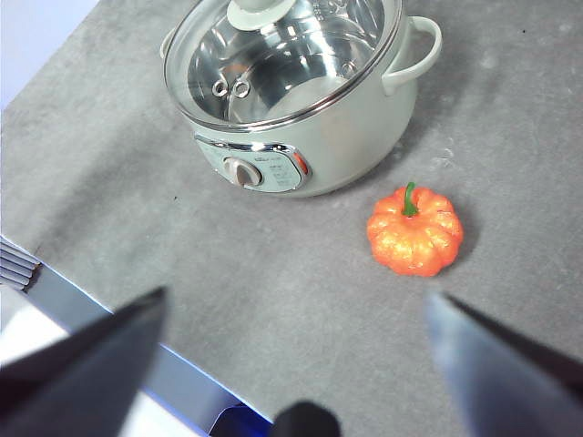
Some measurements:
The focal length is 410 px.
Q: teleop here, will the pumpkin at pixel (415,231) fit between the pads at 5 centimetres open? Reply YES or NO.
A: NO.
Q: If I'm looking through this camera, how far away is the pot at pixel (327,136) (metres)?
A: 0.361 metres.
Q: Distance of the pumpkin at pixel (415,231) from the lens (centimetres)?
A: 35.3 centimetres.
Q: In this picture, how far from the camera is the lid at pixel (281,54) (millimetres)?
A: 509 millimetres.
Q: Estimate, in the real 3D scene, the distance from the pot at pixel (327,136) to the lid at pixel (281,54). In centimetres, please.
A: 20.3 centimetres.
